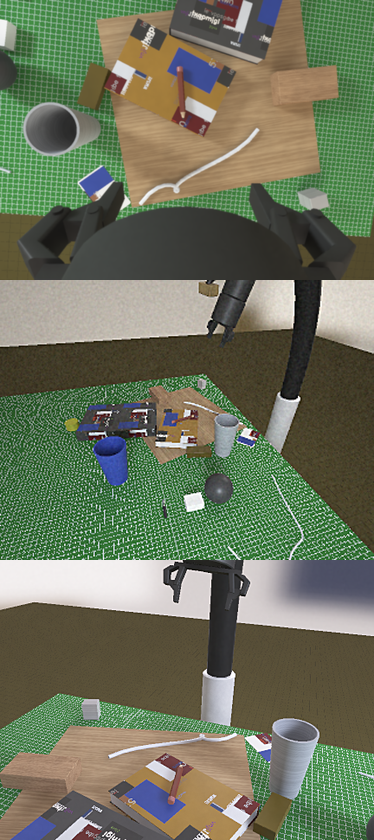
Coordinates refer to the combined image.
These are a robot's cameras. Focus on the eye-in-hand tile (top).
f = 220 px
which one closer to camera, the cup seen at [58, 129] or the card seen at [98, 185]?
the cup
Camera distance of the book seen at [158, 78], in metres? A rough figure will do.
about 0.36 m
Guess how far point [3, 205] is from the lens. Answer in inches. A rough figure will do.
about 15 in
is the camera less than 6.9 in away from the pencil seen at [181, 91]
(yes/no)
no
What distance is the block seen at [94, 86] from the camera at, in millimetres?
about 356 mm
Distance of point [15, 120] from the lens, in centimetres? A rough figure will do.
about 37 cm
